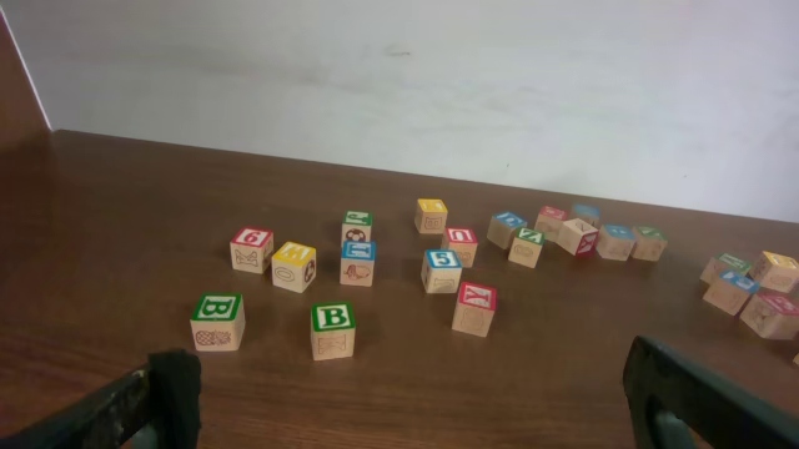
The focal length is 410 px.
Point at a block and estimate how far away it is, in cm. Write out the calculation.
Location: (217, 318)
Opposite edges: (217, 293), (217, 351)
Span in the image = 351 − 293 = 58 px
Actual span ≈ 4.1 cm
Distance from the camera = focal length × actual span / span in the image = 410 × 4.1 / 58 = 29.0 cm
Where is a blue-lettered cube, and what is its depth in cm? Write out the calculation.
Location: (356, 251)
Opposite edges: (356, 285), (359, 242)
Span in the image = √((359 − 356)² + (285 − 242)²) = 43 px
Actual span ≈ 4.0 cm
Distance from the camera = focal length × actual span / span in the image = 410 × 4.0 / 43 = 38.1 cm
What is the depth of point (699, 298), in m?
0.43
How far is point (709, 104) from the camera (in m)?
0.55
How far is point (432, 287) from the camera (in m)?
0.38
